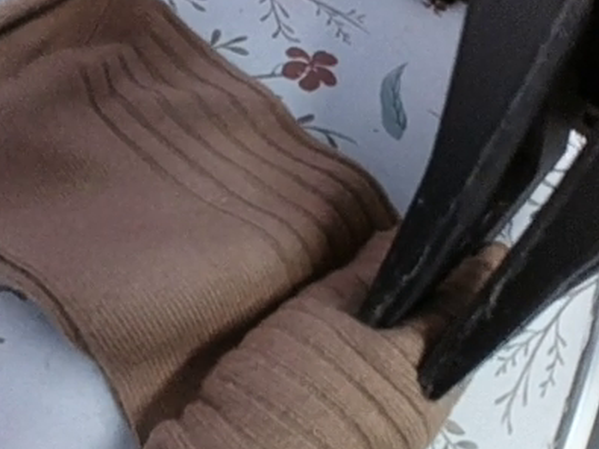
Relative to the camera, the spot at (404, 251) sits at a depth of 8.6 cm.
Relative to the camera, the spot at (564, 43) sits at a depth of 7.2 cm.
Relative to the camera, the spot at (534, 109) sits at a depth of 7.7 cm.
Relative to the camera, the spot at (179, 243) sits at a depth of 10.1 cm.
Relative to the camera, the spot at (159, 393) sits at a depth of 9.6 cm.
